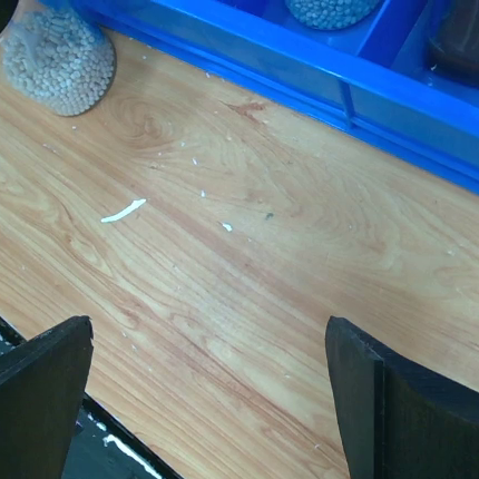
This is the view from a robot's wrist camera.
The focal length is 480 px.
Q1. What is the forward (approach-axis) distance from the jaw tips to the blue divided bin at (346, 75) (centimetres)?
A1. 8.7 centimetres

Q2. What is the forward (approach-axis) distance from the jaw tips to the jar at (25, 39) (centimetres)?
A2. 18.1 centimetres

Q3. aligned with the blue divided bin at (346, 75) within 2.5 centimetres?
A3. nope

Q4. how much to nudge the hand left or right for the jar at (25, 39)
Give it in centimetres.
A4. left by 10.5 centimetres

